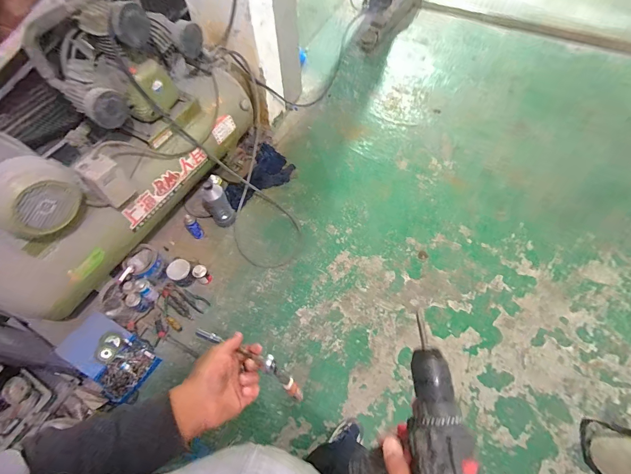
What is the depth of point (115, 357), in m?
1.333
